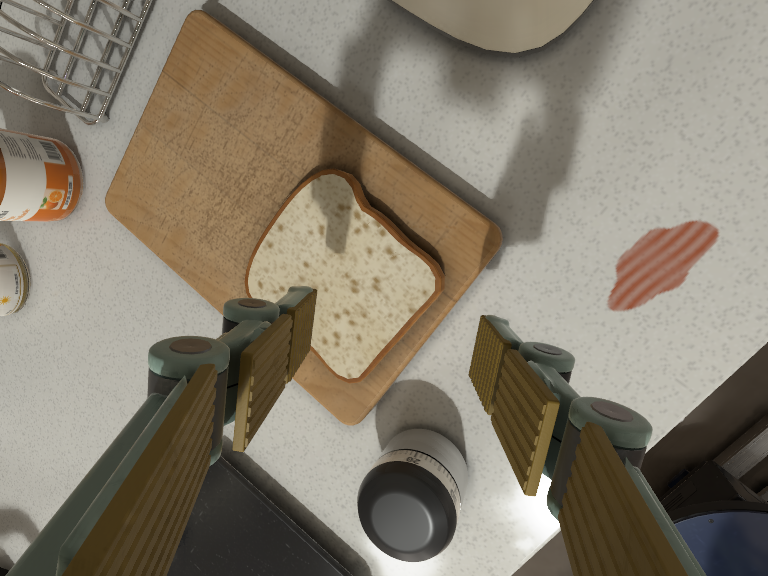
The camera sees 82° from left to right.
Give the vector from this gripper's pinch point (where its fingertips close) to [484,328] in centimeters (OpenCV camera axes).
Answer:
(4.3, -0.8, 0.9)

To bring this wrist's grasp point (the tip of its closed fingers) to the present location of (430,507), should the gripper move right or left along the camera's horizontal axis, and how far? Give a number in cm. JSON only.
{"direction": "right", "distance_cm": 2.2}

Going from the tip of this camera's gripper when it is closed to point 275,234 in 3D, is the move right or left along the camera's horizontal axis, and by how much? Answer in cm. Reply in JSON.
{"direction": "left", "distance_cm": 7.6}

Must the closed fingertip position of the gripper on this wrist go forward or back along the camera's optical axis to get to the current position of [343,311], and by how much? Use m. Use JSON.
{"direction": "forward", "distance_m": 0.086}

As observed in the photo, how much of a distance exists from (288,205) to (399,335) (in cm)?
11.0

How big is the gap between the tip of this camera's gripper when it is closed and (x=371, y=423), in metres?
0.15

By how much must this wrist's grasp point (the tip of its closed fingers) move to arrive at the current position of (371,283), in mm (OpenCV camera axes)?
(-12, -30, 77)

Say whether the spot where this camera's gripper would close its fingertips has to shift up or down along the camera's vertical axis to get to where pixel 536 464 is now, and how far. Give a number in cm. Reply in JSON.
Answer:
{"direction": "down", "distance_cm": 2.6}

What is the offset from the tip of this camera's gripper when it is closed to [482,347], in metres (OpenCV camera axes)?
(0.041, 0.000, 0.006)

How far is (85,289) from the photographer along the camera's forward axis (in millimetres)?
403

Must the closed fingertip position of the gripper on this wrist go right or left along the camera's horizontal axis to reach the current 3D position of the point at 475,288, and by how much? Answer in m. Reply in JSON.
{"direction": "right", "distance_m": 0.055}

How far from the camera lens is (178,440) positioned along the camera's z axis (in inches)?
3.40

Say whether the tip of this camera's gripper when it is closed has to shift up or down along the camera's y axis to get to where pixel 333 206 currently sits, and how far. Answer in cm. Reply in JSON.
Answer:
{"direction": "up", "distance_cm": 7.8}

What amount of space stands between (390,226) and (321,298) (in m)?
0.07

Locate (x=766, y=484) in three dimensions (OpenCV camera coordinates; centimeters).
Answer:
(88.9, 45.7, 103.4)

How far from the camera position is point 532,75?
0.26 metres

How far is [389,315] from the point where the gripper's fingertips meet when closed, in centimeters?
7.7

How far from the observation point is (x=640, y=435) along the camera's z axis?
115 millimetres

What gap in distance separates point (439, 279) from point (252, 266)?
0.13m

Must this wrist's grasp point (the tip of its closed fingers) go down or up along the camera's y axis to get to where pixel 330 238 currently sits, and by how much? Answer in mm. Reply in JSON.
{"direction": "up", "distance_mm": 58}
